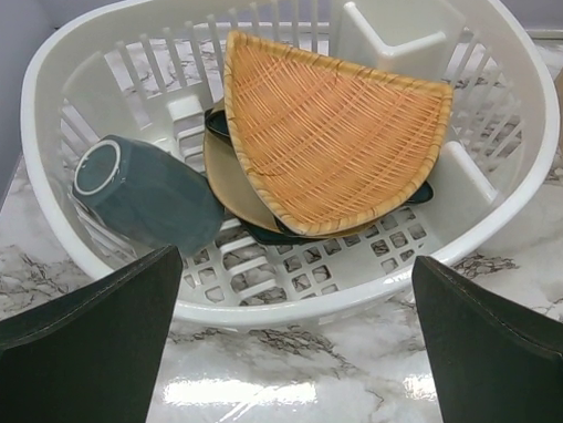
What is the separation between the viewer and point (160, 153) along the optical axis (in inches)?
14.13

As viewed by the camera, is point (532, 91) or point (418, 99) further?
point (418, 99)

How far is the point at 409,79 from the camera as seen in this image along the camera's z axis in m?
0.43

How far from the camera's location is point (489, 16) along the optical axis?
0.38 metres

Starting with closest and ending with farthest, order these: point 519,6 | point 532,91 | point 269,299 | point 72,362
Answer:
point 72,362 → point 532,91 → point 269,299 → point 519,6

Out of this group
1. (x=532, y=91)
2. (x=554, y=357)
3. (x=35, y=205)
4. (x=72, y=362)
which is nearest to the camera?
(x=554, y=357)

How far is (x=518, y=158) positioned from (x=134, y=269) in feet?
1.02

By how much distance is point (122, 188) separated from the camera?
32.7 cm

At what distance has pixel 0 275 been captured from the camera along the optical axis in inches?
17.75

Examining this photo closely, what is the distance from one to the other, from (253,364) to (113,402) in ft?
1.00

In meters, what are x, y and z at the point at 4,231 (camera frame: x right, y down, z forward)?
(-0.292, 0.022, 0.474)

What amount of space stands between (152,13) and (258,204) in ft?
0.65

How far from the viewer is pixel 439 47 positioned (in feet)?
1.44

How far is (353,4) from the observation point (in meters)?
0.46

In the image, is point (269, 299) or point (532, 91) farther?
point (269, 299)

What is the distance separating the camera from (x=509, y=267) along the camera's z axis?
0.42 m

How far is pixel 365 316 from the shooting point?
0.41 m

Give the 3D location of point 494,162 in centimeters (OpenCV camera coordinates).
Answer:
(24.7, -5.7, 48.4)

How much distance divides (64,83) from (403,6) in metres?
0.34

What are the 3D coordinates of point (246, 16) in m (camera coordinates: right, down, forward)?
(-0.035, -0.195, 0.434)

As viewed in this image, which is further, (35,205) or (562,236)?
(35,205)

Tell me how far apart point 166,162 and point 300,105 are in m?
0.15

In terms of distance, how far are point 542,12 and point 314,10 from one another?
35.2cm
